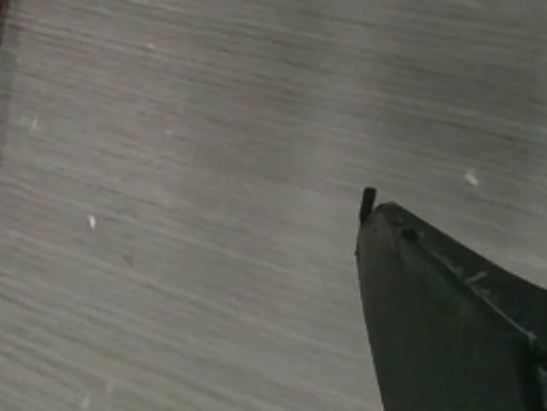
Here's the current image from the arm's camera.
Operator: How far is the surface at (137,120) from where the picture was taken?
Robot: Somewhere near 0.242 m.
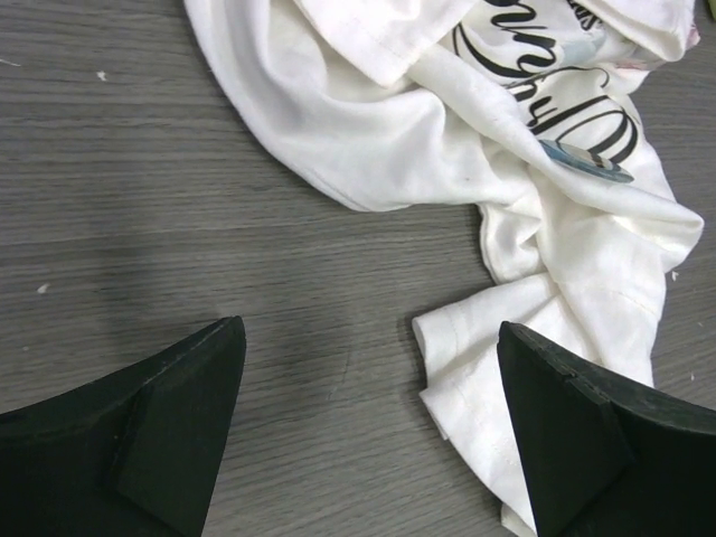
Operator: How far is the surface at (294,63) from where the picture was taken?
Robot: Somewhere near 0.170 m.
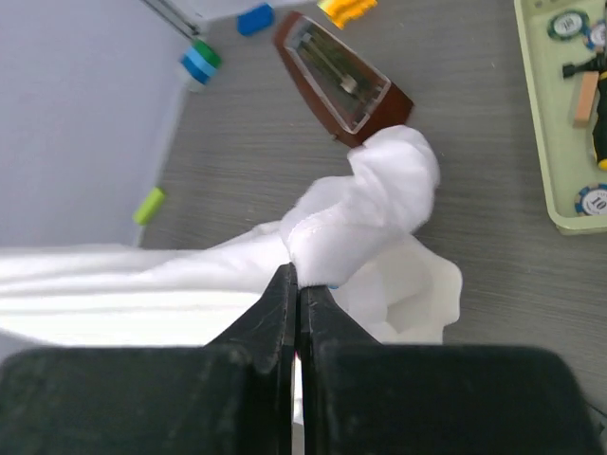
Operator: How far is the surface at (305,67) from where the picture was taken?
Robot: Somewhere near 0.427 m.
